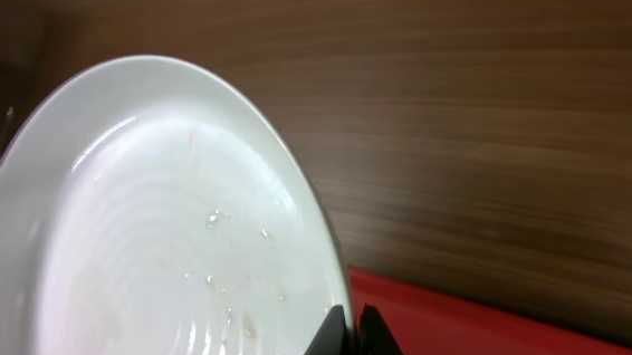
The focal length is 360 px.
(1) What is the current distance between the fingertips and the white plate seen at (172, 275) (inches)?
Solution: The separation between the fingertips and the white plate seen at (172, 275) measures 3.3 in.
